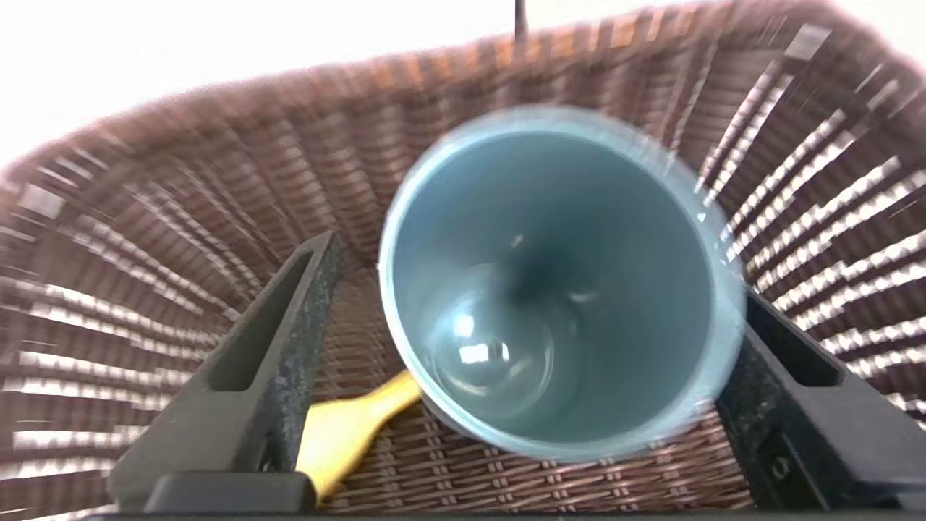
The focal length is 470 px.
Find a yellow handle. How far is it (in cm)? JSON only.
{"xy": [339, 434], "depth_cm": 18.2}
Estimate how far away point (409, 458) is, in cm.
19.4
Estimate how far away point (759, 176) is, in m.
0.186
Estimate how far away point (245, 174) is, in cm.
17.6
